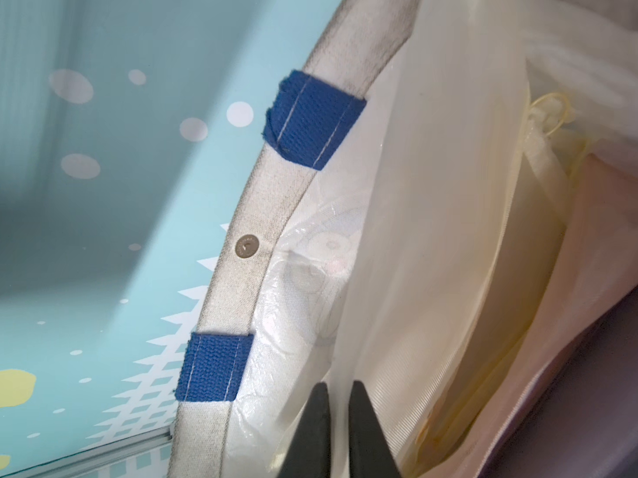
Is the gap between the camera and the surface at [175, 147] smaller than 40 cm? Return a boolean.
True
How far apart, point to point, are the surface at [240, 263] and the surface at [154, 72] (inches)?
5.4 in
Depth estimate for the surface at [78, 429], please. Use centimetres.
The depth is 58.2 cm.
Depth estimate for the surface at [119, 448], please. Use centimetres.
Somewhere near 71.4 cm.
